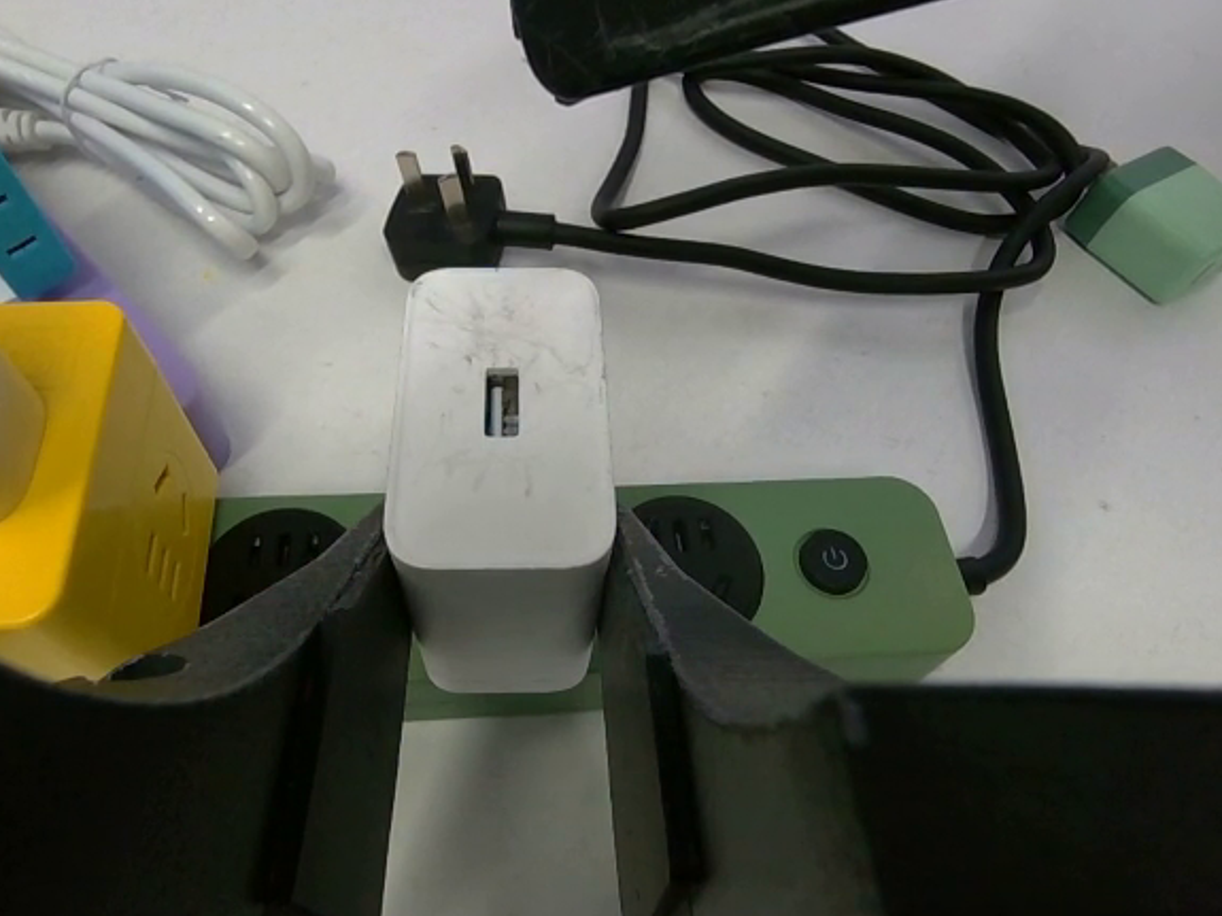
Q1. When the yellow cube adapter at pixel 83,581 is moved to the white plug at pixel 498,517, does it go right or left in the photo?
A1. right

Q2. i need to know: does the black plug at pixel 443,219 go farther from the camera or closer to the camera when it's moved to the yellow cube adapter?
A2. closer

Q3. Express, in the camera's frame, the shift needed to bring the yellow cube adapter at pixel 83,581 to the location of the green power strip at pixel 891,630: left/right, up/down, forward/back. Measure in meters.
A3. right 0.146, then down 0.023, then forward 0.061

